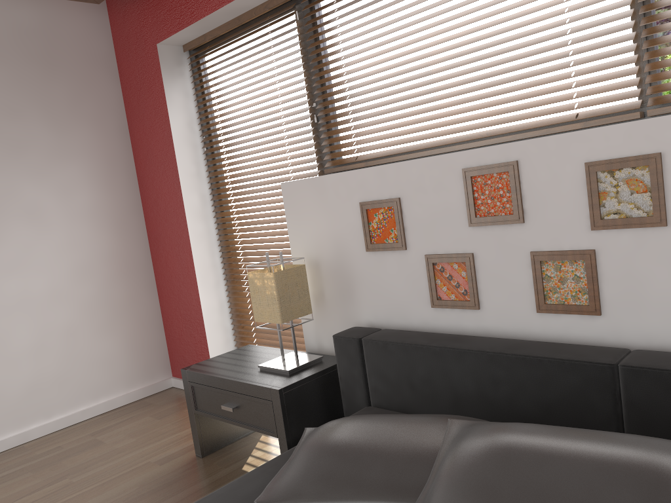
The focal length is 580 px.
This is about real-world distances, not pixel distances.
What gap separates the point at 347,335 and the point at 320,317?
37 cm

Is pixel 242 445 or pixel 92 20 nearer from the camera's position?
pixel 242 445

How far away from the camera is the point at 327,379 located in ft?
7.76

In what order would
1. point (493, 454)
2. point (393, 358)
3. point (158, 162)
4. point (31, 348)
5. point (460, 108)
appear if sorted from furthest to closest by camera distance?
point (158, 162)
point (31, 348)
point (460, 108)
point (393, 358)
point (493, 454)

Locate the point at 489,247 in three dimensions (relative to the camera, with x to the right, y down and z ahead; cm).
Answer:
(52, -1, 197)

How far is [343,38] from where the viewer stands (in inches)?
106

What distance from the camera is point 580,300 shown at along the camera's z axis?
70.0 inches

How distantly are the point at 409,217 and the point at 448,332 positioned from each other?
451mm

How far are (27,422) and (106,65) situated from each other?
7.12ft

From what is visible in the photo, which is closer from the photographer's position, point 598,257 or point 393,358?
point 598,257

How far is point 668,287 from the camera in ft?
5.26

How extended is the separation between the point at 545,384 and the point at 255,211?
1.96m

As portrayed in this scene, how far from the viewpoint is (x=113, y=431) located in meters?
3.19

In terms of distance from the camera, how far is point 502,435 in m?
1.31

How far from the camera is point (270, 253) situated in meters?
3.21

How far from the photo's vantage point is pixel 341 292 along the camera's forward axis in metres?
2.49

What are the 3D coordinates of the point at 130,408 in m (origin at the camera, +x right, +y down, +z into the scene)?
(-1.25, 0.96, 3.55)

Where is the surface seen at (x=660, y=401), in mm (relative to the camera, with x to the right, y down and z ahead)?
(833, 386, 1491)

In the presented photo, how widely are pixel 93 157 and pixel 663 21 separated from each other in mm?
3048

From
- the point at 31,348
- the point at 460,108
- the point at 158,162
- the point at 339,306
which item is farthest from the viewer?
the point at 158,162

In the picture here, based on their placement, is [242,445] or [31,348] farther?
[31,348]

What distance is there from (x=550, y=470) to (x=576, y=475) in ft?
0.16

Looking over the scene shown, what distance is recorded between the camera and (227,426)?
9.13 feet
